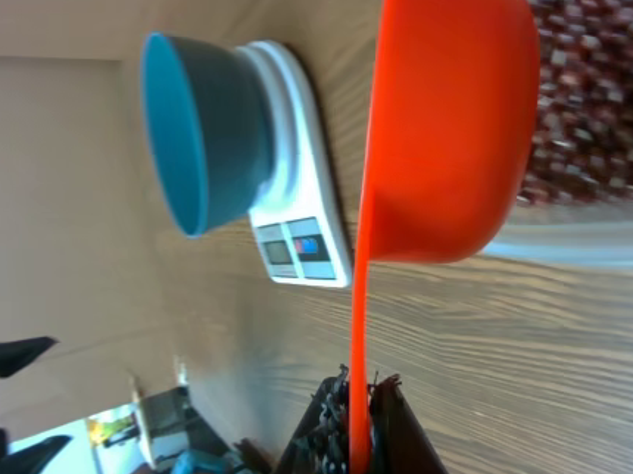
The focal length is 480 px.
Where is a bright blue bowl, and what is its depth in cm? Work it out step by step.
Position in the image: (203, 103)
Edge pixels: (190, 40), (226, 221)
Size in the image = √((226 − 190)² + (221 − 40)²) = 185 px
Actual size ≈ 13.6 cm
Depth = focal length × actual size / size in the image = 480 × 13.6 / 185 = 35.3 cm
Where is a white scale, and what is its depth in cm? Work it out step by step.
Position in the image: (295, 215)
Edge pixels: (255, 41), (311, 284)
Size in the image = √((311 − 255)² + (284 − 41)²) = 249 px
Actual size ≈ 21.3 cm
Depth = focal length × actual size / size in the image = 480 × 21.3 / 249 = 41.1 cm
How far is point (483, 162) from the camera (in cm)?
9.2
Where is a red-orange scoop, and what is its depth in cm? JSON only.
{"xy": [455, 86], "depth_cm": 8.9}
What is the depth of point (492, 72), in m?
0.09
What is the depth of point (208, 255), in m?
0.76
